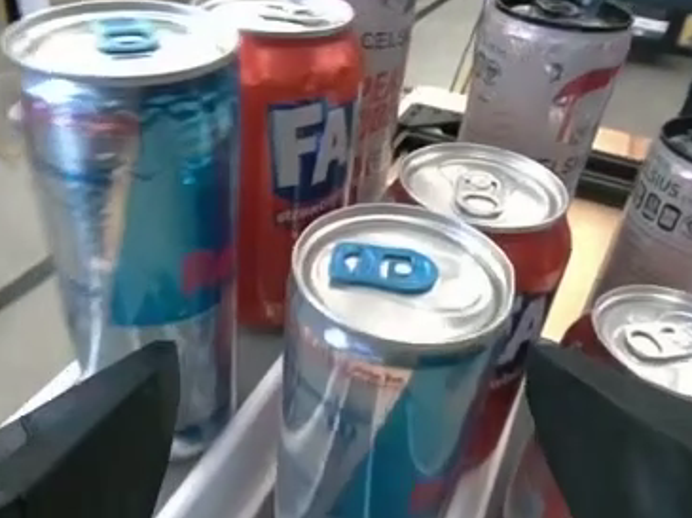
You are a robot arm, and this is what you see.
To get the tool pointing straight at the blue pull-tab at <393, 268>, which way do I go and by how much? Approximately 11 millimetres right and 6 millimetres up.
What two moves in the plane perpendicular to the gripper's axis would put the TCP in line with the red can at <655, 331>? It's 106 millimetres right and 34 millimetres down in the gripper's frame.
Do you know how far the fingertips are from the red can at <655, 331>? About 139 millimetres straight-line.
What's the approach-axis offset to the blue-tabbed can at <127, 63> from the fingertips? 40 millimetres.
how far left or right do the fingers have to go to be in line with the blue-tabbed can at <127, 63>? About 47 millimetres left, I think.
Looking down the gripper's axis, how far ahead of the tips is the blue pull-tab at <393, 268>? Around 36 millimetres forward.
